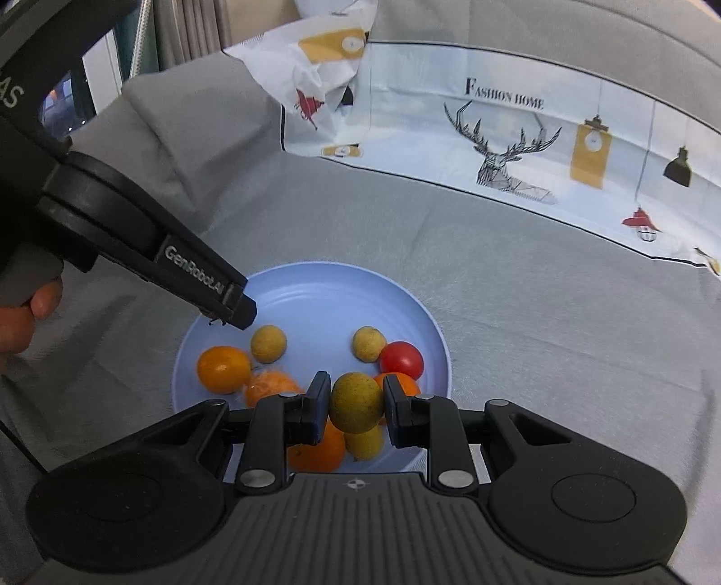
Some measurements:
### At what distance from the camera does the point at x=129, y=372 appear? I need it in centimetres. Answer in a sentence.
The point at x=129, y=372 lies at roughly 23.9 centimetres from the camera.

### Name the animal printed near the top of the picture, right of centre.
A deer with antlers

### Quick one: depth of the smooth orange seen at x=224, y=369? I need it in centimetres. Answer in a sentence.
The z-distance from the camera to the smooth orange seen at x=224, y=369 is 21.4 centimetres.

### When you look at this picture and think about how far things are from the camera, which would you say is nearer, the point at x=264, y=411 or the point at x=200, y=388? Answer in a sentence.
From the camera's viewpoint, the closer of the point at x=264, y=411 and the point at x=200, y=388 is the point at x=264, y=411.

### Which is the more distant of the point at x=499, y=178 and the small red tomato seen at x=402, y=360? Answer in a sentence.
Of the point at x=499, y=178 and the small red tomato seen at x=402, y=360, the more remote from the camera is the point at x=499, y=178.

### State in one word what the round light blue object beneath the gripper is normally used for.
Serving

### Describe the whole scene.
A black gripper holds a small round yellowish-green item above a light blue plate of round red, orange and yellowish-green items. The plate rests on a grey cloth, with a white printed strip of fabric behind it. Another black device and some fingertips are visible on the left.

